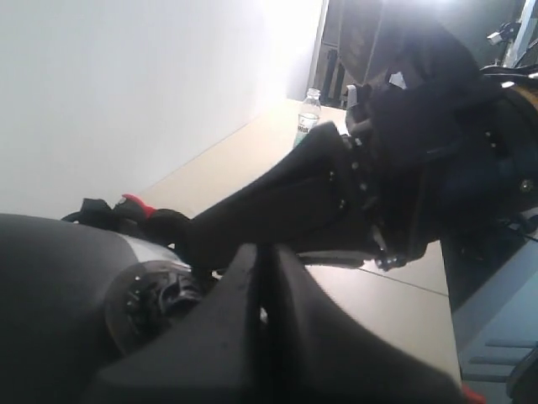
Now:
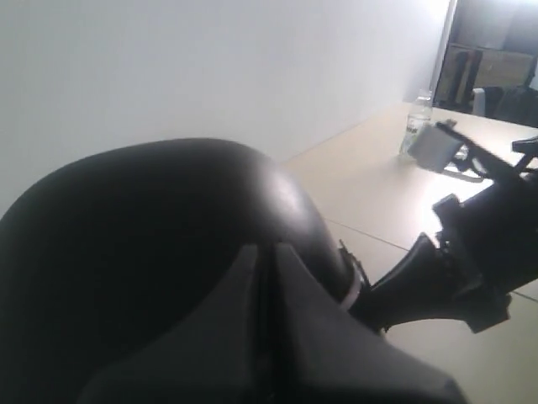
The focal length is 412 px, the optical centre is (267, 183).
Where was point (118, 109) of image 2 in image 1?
out of view
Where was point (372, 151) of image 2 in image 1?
[268, 152]
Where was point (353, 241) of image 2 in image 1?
hidden
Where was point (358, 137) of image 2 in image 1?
[251, 137]
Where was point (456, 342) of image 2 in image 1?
hidden
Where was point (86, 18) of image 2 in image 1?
out of view
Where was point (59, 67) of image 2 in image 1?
out of view
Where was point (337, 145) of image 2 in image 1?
[231, 146]
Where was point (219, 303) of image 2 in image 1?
on the gripper
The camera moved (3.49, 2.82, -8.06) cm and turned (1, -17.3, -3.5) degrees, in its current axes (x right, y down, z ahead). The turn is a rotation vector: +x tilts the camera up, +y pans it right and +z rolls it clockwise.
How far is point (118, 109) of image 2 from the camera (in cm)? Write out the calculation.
In image 1: out of view, so can't triangulate
Depth ≈ 50.9 cm
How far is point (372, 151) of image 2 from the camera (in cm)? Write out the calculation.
In image 1: (268, 152)
Lens distortion: small
Without the rotation = (268, 152) rotated by (-1, 17.3, 3.5) degrees = (398, 162)
Parallax in x = 398 − 372 = 26 px
Pixels from centre = 398 − 267 = 131 px
Depth = (focal length × move right − pixels from centre × move ahead) / parallax = (412 × 3.49 − 131 × (-8.06)) / 26 = (1437.88 − (-1055.86)) / 26 = 2493.74 / 26 = 95.9 cm
